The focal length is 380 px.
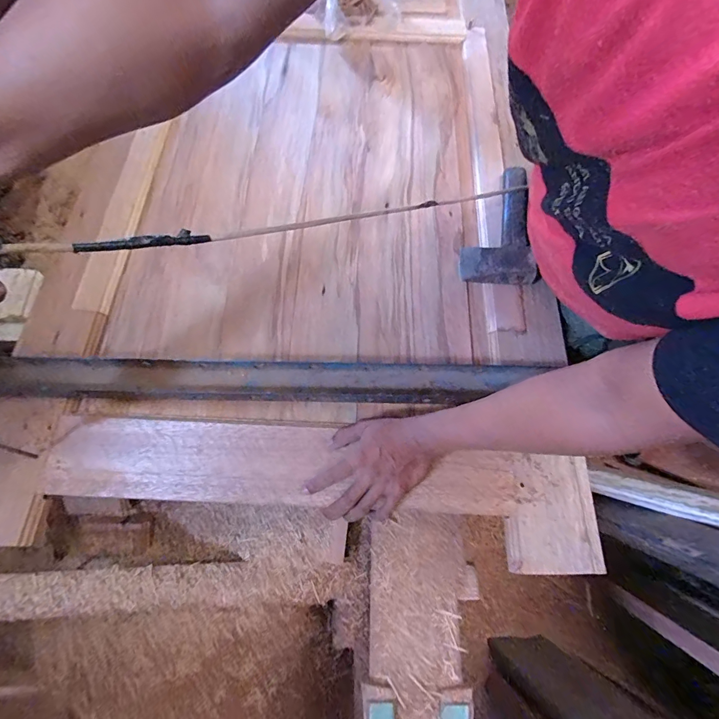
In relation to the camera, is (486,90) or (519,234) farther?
(486,90)

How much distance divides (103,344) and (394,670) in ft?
2.079

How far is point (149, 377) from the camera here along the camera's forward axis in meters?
0.553

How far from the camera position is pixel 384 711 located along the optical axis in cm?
50.7

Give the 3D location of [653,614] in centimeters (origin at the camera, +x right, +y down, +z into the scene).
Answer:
(67.9, 58.7, 88.6)

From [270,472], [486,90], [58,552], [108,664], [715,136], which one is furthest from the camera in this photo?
[486,90]

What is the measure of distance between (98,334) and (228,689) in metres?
0.660

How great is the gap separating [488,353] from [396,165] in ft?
1.379

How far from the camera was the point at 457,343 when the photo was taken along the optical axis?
59.4 cm

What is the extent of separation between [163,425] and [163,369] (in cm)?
8.0

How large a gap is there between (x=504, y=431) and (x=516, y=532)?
0.185m

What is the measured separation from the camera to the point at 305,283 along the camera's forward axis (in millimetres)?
642

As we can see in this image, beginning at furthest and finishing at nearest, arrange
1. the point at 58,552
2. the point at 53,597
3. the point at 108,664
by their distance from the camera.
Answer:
the point at 58,552, the point at 108,664, the point at 53,597

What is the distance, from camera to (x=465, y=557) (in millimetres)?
589

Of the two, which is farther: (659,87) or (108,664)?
(108,664)

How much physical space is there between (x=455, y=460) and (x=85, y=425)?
51.1cm

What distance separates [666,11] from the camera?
0.519ft

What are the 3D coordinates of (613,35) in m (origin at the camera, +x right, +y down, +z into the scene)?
(0.122, -0.156, 0.182)

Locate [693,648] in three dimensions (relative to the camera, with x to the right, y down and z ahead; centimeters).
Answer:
(67.9, 58.7, 78.2)

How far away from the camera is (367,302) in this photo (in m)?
0.631

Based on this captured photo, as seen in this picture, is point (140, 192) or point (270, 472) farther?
point (140, 192)

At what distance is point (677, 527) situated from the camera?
88.5 cm

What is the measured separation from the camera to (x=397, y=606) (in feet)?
1.847
